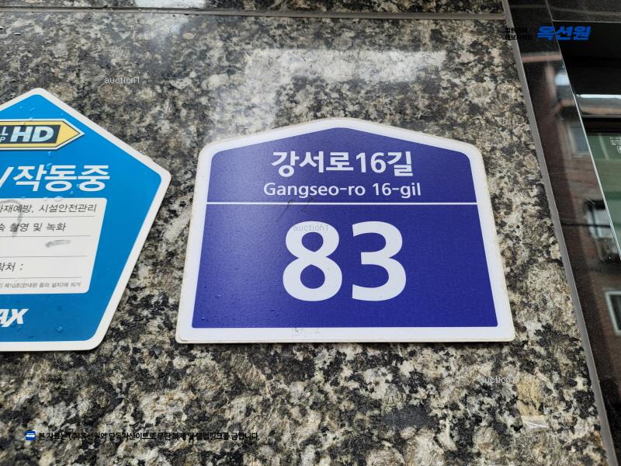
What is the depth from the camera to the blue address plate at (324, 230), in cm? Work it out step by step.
Edges: (184, 258), (502, 258)
Actual size across the line of sight ≈ 34.2 cm
Size in pixels = 502 - 184 = 318 px
Focal length ≈ 450 px
Depth = focal length × actual size / size in pixels = 450 × 34.2 / 318 = 48.4 cm
